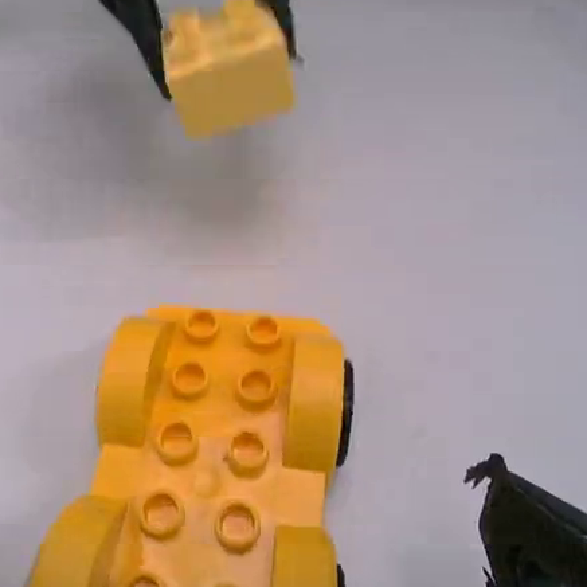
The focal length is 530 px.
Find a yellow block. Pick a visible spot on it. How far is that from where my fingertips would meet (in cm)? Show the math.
Where the fingertips would meet: pixel (226, 503), depth ≈ 9.5 cm
Yellow block: pixel (229, 75), depth ≈ 13.8 cm
Forward = object depth − fingertip depth = 13.8 − 9.5 = 4.3 cm
Right of the fingertips ≈ 0.1 cm
Down from the fingertips ≈ -9.7 cm
Distance = √(forward² + right² + down²) = √(4.3² + 0.1² + (-9.7)²) = 10.6 cm
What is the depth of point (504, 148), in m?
0.216
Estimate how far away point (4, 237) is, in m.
0.196
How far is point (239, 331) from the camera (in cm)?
13.8
